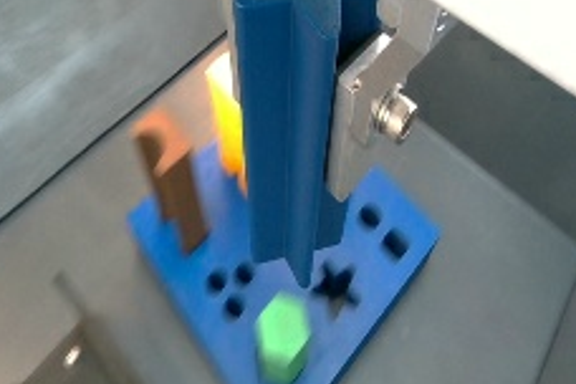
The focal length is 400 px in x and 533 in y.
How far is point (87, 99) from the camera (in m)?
0.499
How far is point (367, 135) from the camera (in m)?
0.112
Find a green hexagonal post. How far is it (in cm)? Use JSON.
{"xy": [281, 329], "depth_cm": 30.1}
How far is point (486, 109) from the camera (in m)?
0.456
